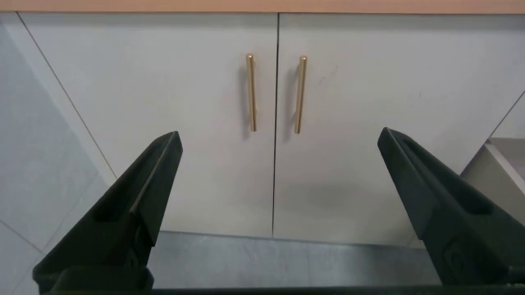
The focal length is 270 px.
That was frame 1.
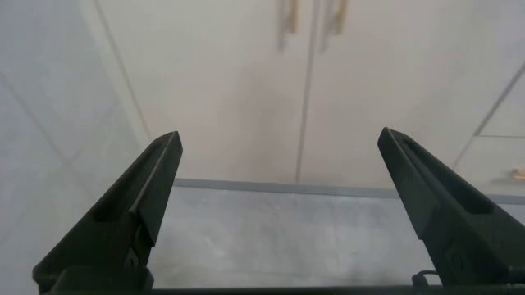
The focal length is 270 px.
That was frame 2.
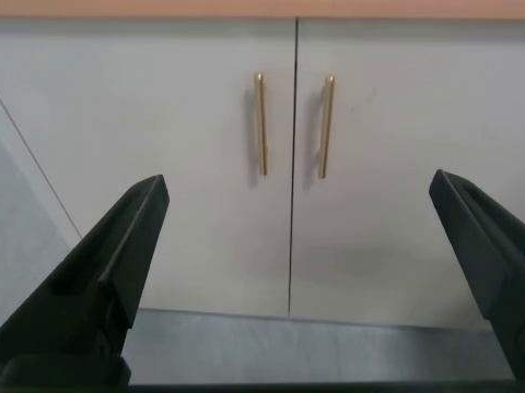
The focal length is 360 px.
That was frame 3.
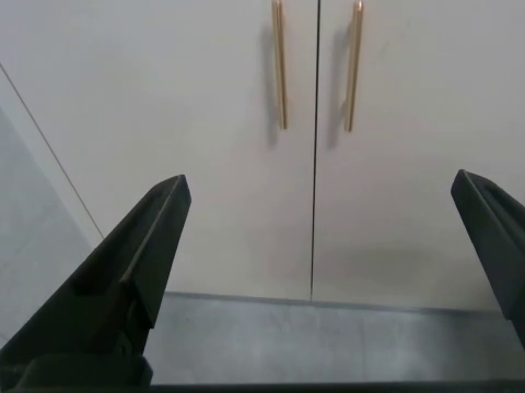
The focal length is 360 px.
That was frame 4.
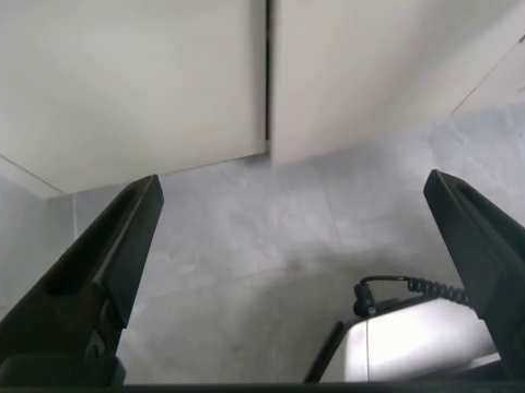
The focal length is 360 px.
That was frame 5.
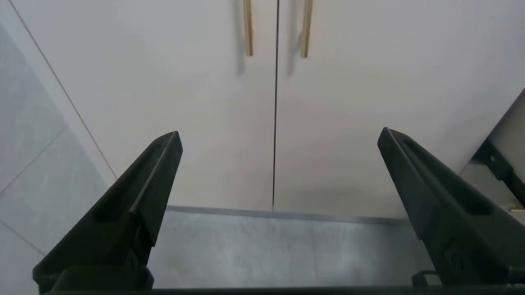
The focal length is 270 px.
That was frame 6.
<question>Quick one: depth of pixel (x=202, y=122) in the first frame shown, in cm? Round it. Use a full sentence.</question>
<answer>The estimated depth of pixel (x=202, y=122) in the first frame shown from the camera is 49 cm.</answer>
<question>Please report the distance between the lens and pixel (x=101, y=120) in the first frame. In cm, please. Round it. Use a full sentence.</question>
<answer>Relative to the camera, pixel (x=101, y=120) in the first frame sits at a depth of 51 cm.</answer>
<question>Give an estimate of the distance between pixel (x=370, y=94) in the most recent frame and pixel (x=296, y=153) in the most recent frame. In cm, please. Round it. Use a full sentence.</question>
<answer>Between pixel (x=370, y=94) in the most recent frame and pixel (x=296, y=153) in the most recent frame, the distance is 18 cm.</answer>
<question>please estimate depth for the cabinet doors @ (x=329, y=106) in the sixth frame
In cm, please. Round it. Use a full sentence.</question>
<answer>The depth at the cabinet doors @ (x=329, y=106) in the sixth frame is 46 cm.</answer>
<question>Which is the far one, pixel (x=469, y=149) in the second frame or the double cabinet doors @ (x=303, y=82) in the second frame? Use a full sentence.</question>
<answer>Between pixel (x=469, y=149) in the second frame and the double cabinet doors @ (x=303, y=82) in the second frame, the more distant from the lens is pixel (x=469, y=149) in the second frame.</answer>
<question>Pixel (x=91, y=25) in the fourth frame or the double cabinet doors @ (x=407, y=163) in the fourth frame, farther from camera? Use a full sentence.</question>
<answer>Comparing the double cabinet doors @ (x=407, y=163) in the fourth frame and pixel (x=91, y=25) in the fourth frame, the more distant object is the double cabinet doors @ (x=407, y=163) in the fourth frame.</answer>
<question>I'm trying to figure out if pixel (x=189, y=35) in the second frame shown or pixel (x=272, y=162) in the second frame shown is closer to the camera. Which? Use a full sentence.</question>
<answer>Between pixel (x=189, y=35) in the second frame shown and pixel (x=272, y=162) in the second frame shown, the one that comes first in depth is pixel (x=189, y=35) in the second frame shown.</answer>
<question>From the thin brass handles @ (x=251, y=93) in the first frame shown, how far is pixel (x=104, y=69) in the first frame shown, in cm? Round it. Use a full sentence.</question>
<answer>Taking depth into account, the thin brass handles @ (x=251, y=93) in the first frame shown and pixel (x=104, y=69) in the first frame shown are 24 cm apart.</answer>
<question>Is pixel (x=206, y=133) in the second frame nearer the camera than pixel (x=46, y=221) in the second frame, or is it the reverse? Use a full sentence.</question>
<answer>Depth-wise, of pixel (x=206, y=133) in the second frame and pixel (x=46, y=221) in the second frame, the nearer is pixel (x=46, y=221) in the second frame.</answer>
